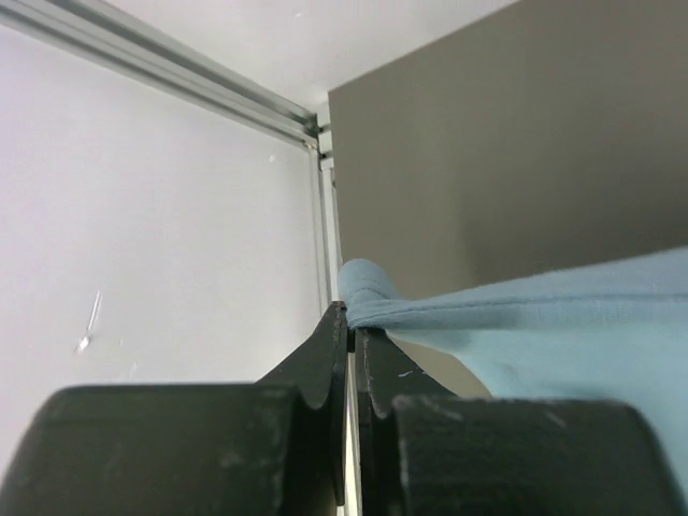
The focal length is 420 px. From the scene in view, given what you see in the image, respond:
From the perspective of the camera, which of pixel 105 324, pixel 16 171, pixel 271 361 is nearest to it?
pixel 16 171

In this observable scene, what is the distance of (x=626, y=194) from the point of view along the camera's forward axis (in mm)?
267

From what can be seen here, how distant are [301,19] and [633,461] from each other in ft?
1.197

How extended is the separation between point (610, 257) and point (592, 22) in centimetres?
16.3

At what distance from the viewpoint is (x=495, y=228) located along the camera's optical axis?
315mm

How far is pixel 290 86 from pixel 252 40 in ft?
0.235

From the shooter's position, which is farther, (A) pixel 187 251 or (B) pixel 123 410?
(A) pixel 187 251

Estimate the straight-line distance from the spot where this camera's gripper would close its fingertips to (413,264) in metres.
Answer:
0.210

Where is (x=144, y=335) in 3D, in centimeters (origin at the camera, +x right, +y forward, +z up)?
(-15.0, 30.6, -5.7)

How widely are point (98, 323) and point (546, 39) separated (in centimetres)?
37.4

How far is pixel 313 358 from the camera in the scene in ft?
0.305

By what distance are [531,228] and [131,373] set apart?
0.993ft

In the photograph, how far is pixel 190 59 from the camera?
34.9 centimetres

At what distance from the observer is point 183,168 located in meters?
0.352

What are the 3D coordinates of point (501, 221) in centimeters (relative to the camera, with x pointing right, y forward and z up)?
(11.3, 31.3, 2.7)

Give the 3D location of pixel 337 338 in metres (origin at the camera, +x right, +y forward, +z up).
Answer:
(-0.003, 0.107, -0.020)

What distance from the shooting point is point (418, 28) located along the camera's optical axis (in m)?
0.345

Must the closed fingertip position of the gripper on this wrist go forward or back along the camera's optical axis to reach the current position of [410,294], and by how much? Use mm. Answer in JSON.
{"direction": "forward", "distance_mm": 203}

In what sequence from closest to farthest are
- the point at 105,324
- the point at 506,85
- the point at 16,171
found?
the point at 16,171
the point at 105,324
the point at 506,85

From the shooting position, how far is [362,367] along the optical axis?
0.089m

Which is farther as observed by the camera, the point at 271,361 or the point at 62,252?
the point at 271,361

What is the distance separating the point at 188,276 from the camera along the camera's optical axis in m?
0.343

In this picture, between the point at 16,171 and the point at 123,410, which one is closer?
the point at 123,410

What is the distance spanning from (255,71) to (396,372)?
1.222ft

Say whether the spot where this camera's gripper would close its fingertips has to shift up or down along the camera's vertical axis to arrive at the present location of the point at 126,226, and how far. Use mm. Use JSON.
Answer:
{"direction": "up", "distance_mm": 43}

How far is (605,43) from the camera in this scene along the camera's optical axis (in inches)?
11.05

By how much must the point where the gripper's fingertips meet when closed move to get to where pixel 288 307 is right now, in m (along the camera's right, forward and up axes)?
(-0.063, 0.279, -0.031)
